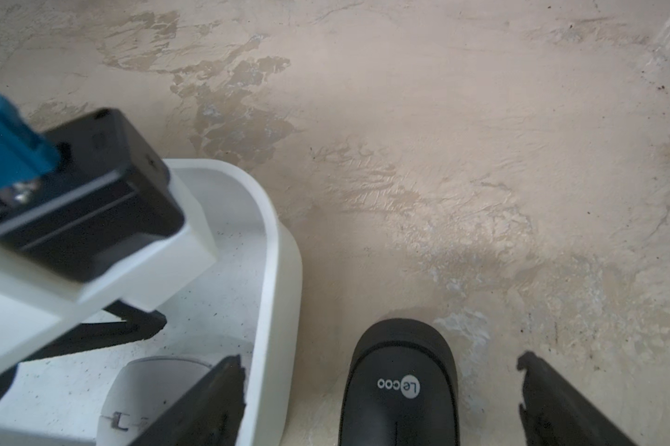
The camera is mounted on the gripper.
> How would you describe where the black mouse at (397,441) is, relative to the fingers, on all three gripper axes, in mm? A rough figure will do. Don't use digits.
seven millimetres right; sixty-nine millimetres down; twenty millimetres forward
